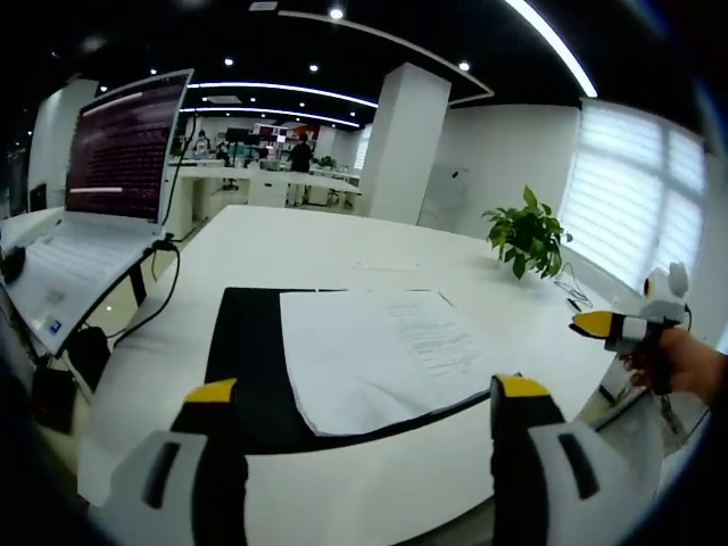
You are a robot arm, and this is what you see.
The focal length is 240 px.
- depth separation the potted plant at (524, 234) to the spot at (451, 173): 2.43 m
- closer one (the spot at (416, 240), the spot at (329, 168)): the spot at (416, 240)
- front-most of the spot at (232, 158), the spot at (538, 200): the spot at (538, 200)
- depth at the spot at (381, 165): 2.69 m
- range to the spot at (400, 108): 2.40 m
- d(the potted plant at (524, 234), the spot at (232, 158)): 5.87 m
